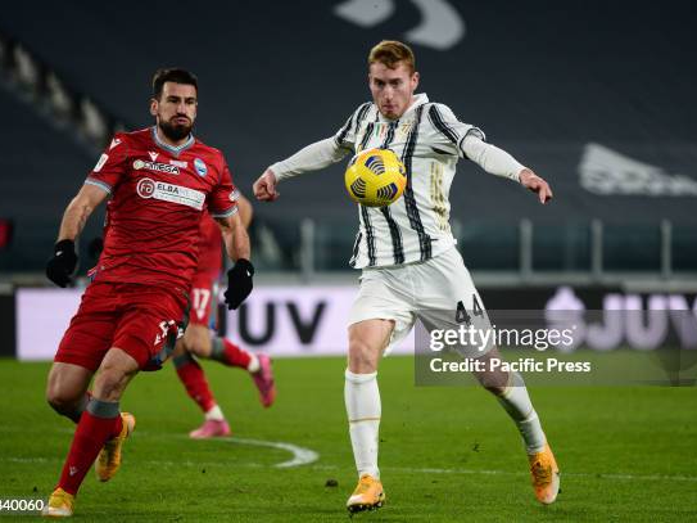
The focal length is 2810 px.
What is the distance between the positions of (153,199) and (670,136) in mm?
37774

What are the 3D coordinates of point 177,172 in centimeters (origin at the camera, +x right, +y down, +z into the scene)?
(-81, -42, 1331)

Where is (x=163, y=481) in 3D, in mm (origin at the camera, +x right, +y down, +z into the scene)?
(-972, 1154, 14795)

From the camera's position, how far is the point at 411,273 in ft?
42.6

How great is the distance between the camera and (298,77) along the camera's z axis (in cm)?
5178

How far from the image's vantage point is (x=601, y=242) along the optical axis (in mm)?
39568

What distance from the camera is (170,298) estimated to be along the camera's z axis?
1317 centimetres

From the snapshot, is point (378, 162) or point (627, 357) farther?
point (627, 357)

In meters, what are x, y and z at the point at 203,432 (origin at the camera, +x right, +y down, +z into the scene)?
(-1.00, 1.17, 19.34)

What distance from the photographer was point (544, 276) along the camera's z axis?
39567 millimetres

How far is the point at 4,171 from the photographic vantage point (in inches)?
1770

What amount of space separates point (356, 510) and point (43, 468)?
13.7 feet

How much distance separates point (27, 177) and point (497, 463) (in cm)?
2915

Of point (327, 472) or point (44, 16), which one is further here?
point (44, 16)

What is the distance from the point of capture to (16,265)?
37.5 m

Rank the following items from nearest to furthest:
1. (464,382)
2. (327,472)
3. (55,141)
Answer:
(327,472) → (464,382) → (55,141)

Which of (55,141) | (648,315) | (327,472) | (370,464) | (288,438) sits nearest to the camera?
(370,464)

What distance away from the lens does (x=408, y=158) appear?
13.0 m

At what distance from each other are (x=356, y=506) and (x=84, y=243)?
2617 centimetres

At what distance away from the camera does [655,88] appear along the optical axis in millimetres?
52603

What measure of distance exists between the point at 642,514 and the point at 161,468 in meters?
4.06

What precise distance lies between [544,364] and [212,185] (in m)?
19.5

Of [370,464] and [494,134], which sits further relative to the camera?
[494,134]
